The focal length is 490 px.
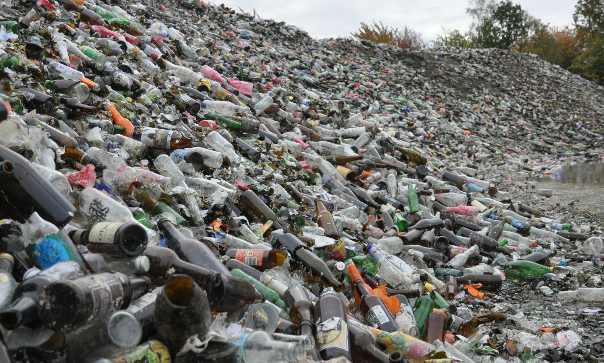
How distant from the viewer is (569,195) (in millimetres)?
7511

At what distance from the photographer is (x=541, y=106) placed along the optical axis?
1542cm

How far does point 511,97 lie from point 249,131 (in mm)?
12774

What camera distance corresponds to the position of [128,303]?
160 cm

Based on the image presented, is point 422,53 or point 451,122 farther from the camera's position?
point 422,53

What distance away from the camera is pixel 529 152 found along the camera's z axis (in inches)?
480

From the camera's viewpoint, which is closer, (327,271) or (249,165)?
(327,271)

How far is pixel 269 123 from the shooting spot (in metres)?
5.83

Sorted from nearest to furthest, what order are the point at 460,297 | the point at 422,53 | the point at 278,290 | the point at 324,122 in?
the point at 278,290, the point at 460,297, the point at 324,122, the point at 422,53

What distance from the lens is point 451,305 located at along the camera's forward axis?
3.34 m

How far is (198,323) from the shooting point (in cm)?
150

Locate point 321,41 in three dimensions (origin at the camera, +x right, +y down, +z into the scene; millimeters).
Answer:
(549, -3929, 13824)

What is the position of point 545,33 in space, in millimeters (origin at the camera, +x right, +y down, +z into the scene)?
(15406, -9342, 30776)

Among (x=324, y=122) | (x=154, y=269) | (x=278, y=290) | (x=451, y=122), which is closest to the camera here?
(x=154, y=269)

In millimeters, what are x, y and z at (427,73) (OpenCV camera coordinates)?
(3925, -3357, 15240)

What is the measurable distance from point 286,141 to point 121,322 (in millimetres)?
4150

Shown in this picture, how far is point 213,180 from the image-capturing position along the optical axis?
11.5 feet

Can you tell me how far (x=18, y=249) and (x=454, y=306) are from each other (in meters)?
2.64

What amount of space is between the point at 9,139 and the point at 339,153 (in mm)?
4011

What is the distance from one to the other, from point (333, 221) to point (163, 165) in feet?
4.32

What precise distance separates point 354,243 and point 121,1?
5960mm

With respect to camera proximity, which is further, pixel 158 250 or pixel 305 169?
pixel 305 169

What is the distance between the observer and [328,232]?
356cm
